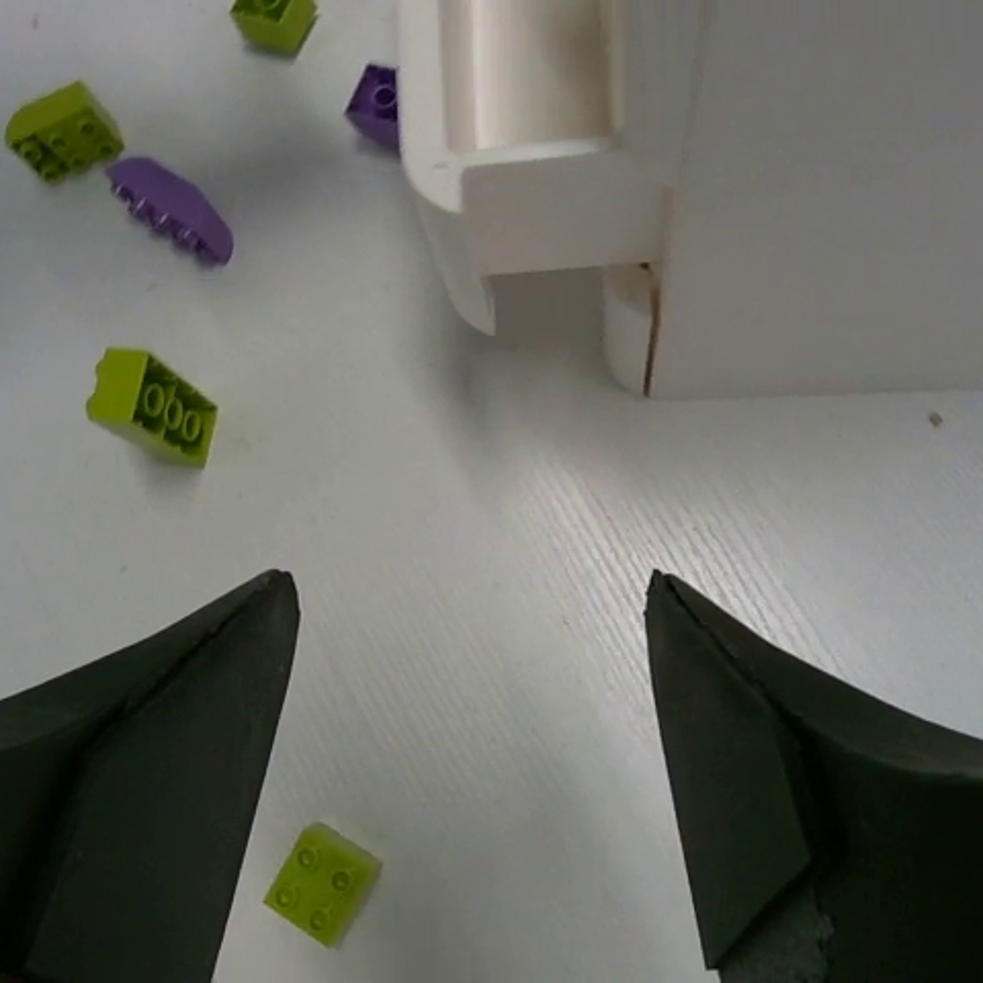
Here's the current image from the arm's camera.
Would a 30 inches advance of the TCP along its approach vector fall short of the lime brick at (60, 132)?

no

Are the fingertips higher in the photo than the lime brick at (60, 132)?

no

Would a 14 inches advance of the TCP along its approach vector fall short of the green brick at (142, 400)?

no

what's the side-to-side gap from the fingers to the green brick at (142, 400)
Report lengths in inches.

5.6 to the left

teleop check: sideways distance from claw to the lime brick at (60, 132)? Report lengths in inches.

8.7 to the left

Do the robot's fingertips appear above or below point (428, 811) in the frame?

above

